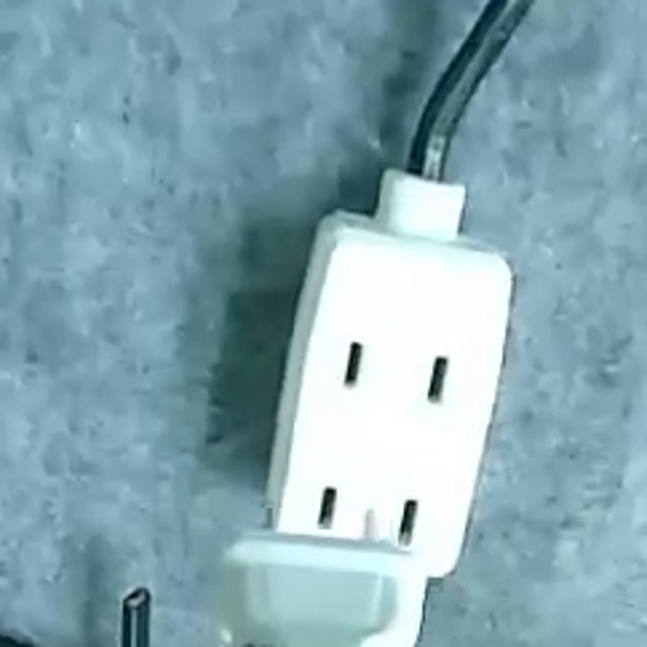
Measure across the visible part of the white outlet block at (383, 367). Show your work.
Actual size: about 3.1 cm
Edges: (291, 348), (495, 392)
Size in the image = sqrt((495 - 291)^2 + (392 - 348)^2) = 209 px
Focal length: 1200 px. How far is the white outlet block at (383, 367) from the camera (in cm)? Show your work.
Distance = focal length * actual size / size in the image = 1200 * 3.1 / 209 = 17.8 cm
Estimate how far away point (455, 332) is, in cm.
17.4
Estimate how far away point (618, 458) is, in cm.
20.1
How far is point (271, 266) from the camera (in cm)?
18.6
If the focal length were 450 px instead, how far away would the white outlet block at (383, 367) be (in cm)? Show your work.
Distance = focal length * actual size / size in the image = 450 * 3.1 / 209 = 6.7 cm
